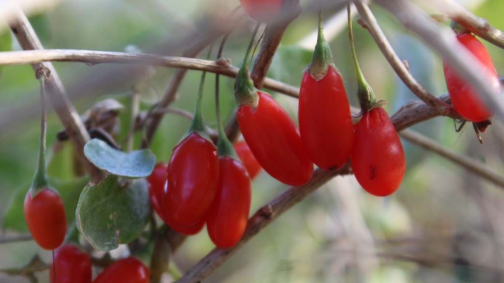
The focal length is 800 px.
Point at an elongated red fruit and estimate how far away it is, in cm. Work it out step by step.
Location: (326, 119)
Edge pixels: (328, 66), (332, 170)
Size in the image = √((332 - 328)² + (170 - 66)²) = 104 px
True size ≈ 1.6 cm
Distance from the camera = focal length × true size / size in the image = 800 × 1.6 / 104 = 12.3 cm
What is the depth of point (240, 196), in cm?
13.3
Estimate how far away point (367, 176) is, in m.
0.125
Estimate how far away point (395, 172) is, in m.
0.126
